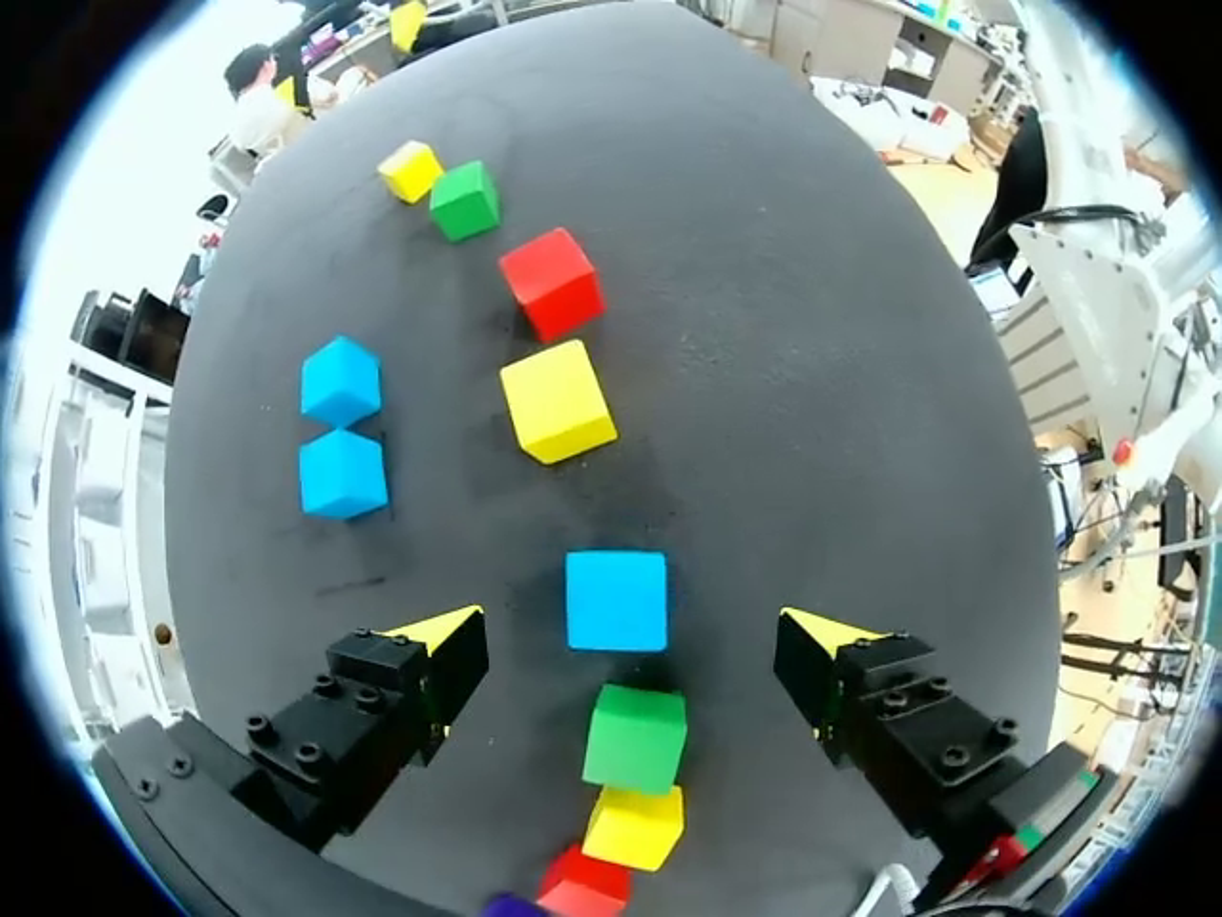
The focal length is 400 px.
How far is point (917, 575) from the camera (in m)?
0.13
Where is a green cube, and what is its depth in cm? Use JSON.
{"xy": [634, 740], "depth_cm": 10.8}
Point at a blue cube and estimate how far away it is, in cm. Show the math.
Location: (619, 600)
Edge pixels: (566, 602), (667, 602)
Size in pixels = 667 - 566 = 101 px
Physical size ≈ 3.1 cm
Distance from the camera = focal length × physical size / size in pixels = 400 × 3.1 / 101 = 12.3 cm
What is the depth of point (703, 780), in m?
0.13
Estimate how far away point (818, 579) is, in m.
0.14
